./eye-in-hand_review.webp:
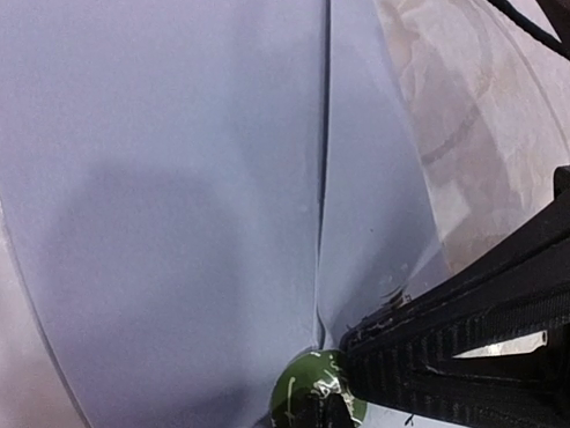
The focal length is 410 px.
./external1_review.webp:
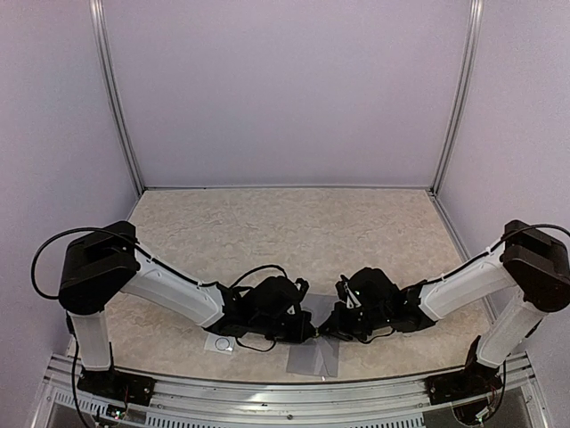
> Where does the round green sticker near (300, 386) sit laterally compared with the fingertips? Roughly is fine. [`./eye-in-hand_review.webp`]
Best guess: 5 millimeters to the left.
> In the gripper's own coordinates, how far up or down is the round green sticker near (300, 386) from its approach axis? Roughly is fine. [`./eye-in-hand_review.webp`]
Move 7 millimeters up.
